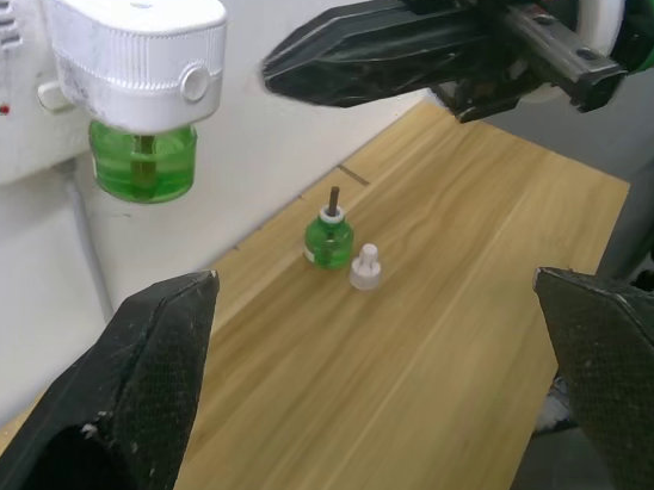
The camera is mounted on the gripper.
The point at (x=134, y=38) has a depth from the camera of 6.0 in.
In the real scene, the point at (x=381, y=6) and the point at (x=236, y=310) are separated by 11.8 in, point to point.
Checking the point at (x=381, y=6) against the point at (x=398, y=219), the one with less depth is the point at (x=381, y=6).
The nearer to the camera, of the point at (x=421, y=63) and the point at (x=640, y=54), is the point at (x=421, y=63).
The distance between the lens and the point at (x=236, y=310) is 15.9 in.
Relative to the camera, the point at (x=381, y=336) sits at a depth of 15.4 in.
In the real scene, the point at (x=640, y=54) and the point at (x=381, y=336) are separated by 10.8 in, point to point.
